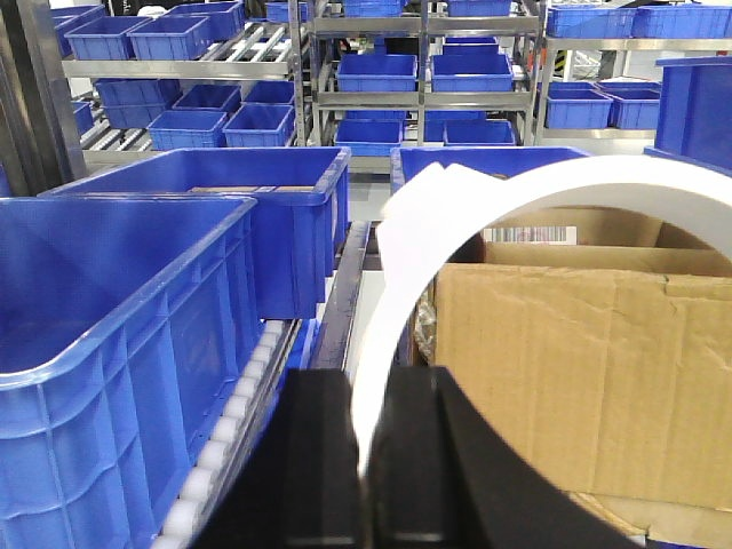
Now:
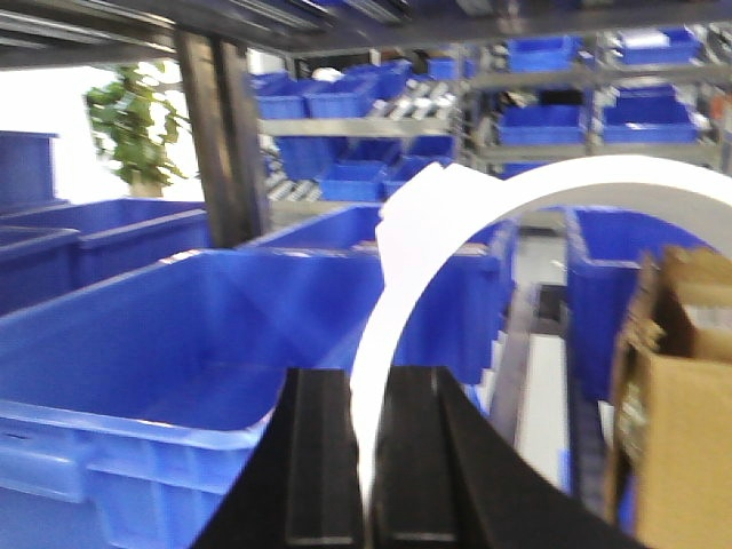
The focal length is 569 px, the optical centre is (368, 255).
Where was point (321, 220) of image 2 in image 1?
[141, 163]
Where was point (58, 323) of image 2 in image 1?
out of view
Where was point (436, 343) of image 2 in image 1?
[267, 282]
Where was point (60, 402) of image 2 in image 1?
out of view
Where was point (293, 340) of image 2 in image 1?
[113, 290]
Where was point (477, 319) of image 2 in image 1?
[306, 255]
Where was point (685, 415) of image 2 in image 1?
[467, 313]
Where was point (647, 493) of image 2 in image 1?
hidden
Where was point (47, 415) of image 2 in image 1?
out of view
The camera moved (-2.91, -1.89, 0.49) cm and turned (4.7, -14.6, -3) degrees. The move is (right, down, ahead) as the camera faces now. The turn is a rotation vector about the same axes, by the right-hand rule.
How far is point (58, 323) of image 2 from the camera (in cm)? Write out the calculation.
In image 1: out of view, so can't triangulate
Estimated depth ≈ 52.2 cm
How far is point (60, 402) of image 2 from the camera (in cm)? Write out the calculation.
In image 1: out of view, so can't triangulate
Estimated depth ≈ 52.5 cm
